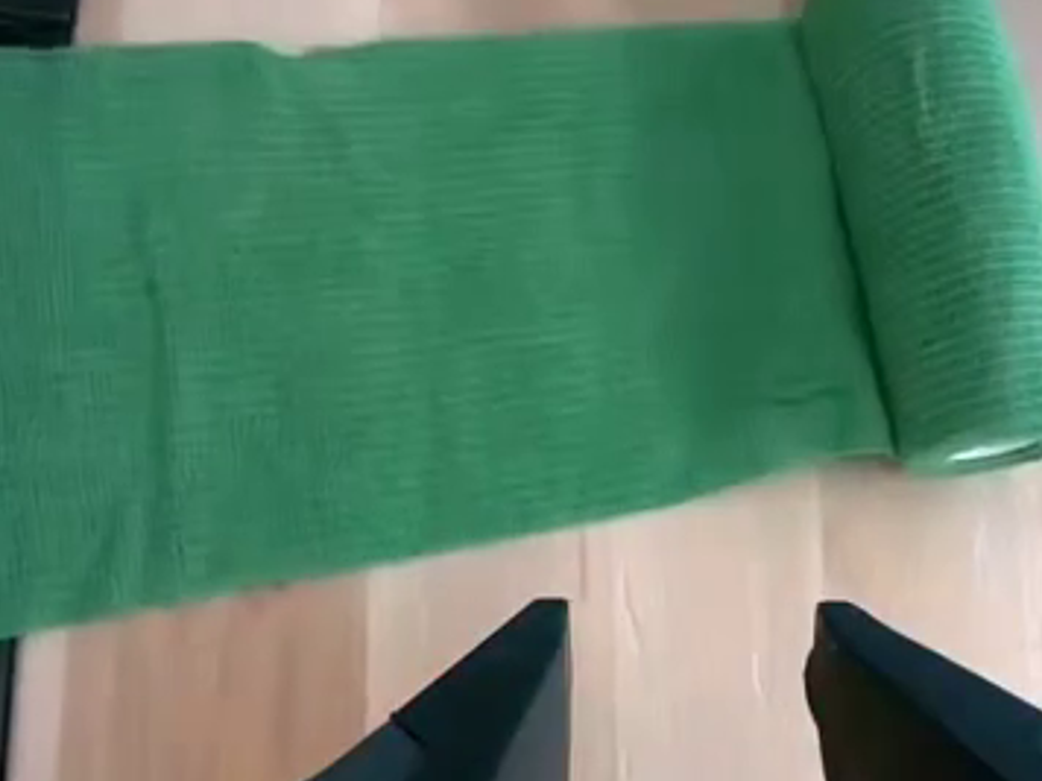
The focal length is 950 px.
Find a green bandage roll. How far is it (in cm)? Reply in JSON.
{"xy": [373, 302], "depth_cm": 17.0}
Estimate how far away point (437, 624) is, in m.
0.163
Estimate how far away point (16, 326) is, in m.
0.152
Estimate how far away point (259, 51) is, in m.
0.173
